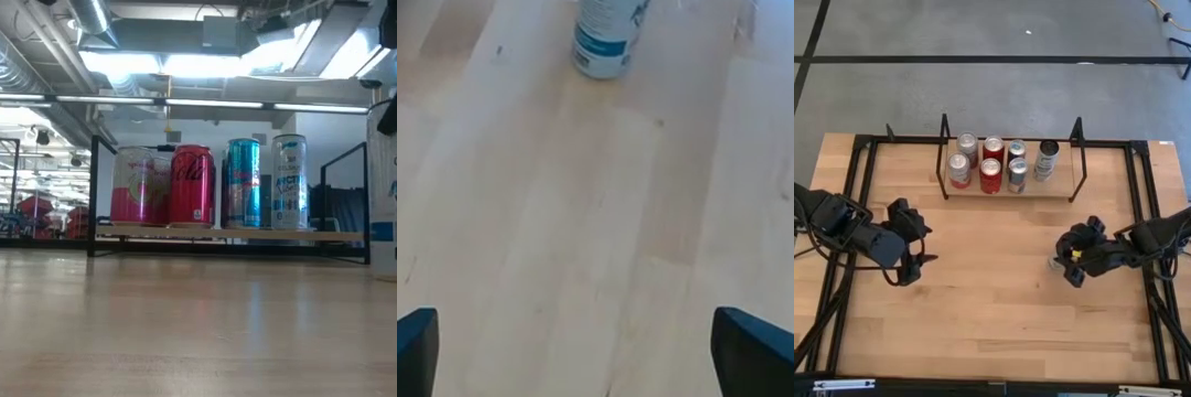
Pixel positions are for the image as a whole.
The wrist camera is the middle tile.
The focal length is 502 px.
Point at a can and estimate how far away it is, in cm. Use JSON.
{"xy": [612, 20], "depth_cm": 39.8}
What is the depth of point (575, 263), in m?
0.389
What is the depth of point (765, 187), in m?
0.420
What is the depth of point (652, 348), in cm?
36.5
